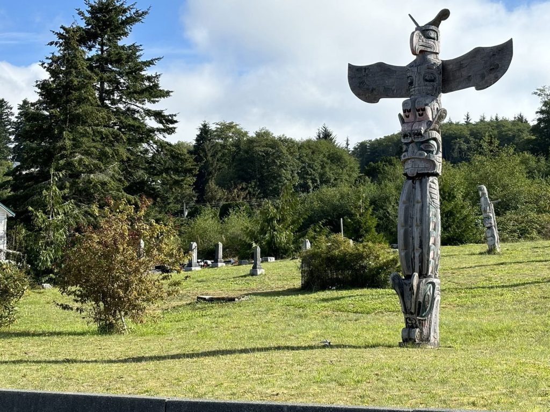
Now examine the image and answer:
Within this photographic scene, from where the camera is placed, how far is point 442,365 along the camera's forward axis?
777 cm

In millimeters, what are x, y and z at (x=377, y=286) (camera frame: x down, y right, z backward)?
(2362, 3005, -19281)

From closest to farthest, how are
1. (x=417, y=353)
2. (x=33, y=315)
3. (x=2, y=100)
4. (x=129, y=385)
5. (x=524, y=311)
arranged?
(x=129, y=385)
(x=417, y=353)
(x=524, y=311)
(x=33, y=315)
(x=2, y=100)

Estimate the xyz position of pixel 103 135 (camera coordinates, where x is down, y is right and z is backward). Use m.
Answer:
(-3.85, -9.42, -36.22)

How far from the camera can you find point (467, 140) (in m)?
77.9

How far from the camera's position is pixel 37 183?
3403 cm

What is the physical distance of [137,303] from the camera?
14.2 meters

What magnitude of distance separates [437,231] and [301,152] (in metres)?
55.0

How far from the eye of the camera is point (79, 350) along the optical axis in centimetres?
1163

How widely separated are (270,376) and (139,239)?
760cm

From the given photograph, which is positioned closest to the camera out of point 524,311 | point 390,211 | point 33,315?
point 524,311

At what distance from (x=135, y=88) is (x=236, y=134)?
27.9m

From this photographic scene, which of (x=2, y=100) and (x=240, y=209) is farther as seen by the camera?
(x=2, y=100)

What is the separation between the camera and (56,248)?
28594 millimetres

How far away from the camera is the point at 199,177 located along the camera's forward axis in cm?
6450

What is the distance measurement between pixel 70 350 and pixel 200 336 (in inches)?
98.2

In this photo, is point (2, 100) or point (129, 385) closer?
point (129, 385)

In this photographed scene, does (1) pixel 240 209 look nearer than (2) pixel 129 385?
No

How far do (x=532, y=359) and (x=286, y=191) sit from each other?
28.4 m

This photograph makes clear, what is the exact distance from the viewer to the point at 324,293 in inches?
729

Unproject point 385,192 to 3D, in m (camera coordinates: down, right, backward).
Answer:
(-0.87, 7.33, -43.62)

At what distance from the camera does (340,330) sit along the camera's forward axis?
12.8 m

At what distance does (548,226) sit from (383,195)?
37.3ft
